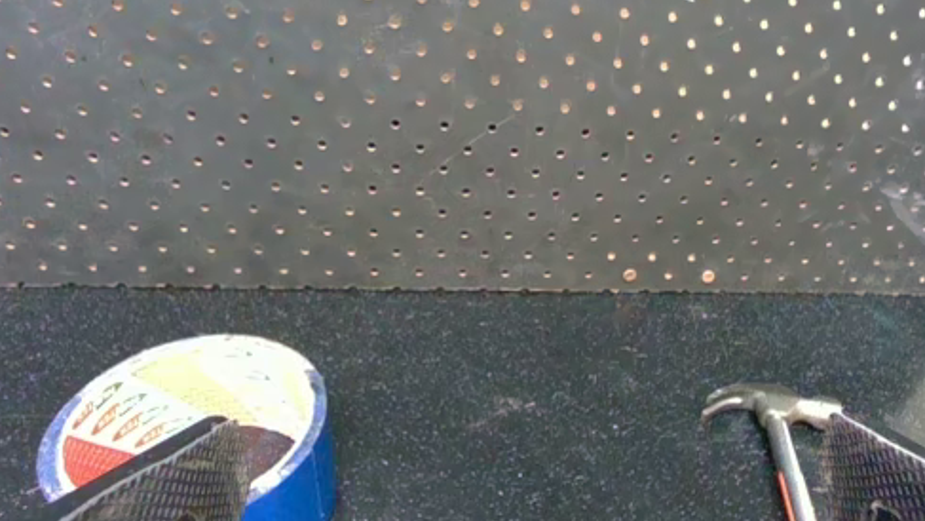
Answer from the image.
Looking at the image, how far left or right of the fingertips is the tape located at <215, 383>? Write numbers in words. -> Thirteen centimetres to the left.
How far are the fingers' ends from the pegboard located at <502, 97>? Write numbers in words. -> Twenty-five centimetres.
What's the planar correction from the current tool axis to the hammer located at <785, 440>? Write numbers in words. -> Eleven centimetres to the right, fourteen centimetres down.
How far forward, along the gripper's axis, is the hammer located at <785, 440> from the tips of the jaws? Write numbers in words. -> Fourteen centimetres.
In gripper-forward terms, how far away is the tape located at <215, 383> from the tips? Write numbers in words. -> Twelve centimetres.
